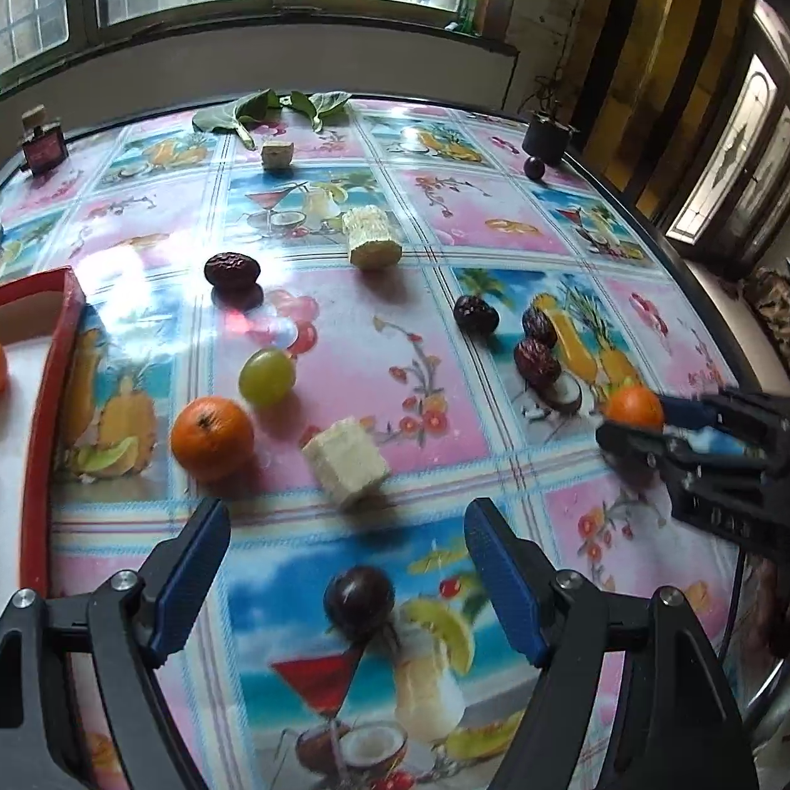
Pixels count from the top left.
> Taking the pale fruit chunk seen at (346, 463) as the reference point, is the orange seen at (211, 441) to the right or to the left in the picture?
left
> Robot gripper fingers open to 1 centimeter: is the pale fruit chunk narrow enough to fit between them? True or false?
false
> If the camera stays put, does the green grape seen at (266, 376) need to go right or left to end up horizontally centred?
right
